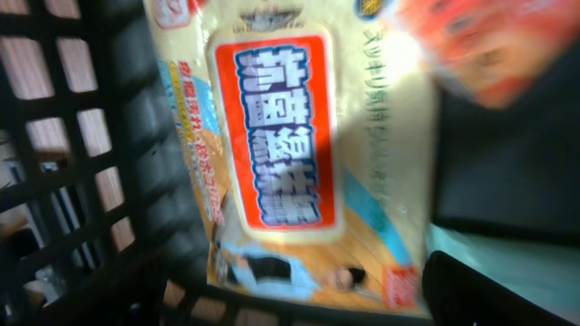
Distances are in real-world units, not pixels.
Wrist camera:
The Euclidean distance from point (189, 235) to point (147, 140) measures seven centimetres.
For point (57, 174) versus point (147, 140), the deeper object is point (147, 140).
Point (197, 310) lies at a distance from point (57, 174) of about twelve centimetres.
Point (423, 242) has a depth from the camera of fifteen centimetres.
